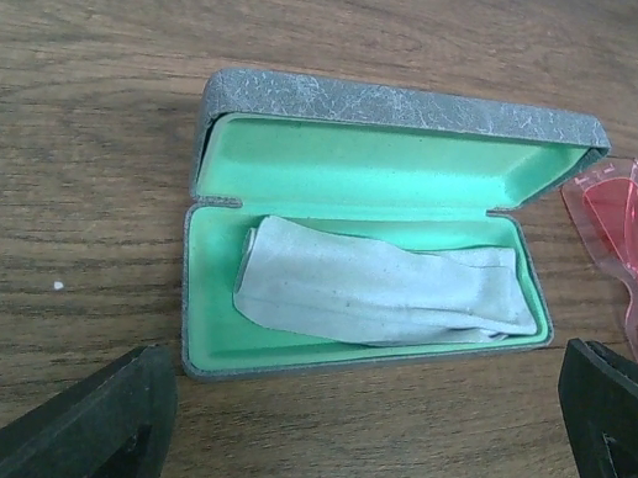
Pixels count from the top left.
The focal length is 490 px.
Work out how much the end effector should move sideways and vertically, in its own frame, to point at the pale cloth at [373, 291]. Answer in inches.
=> 0.1 in right; 2.0 in down
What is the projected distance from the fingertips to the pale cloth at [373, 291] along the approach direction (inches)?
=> Approx. 3.8 in
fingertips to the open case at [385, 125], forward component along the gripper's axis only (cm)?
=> Approx. 7.6 cm
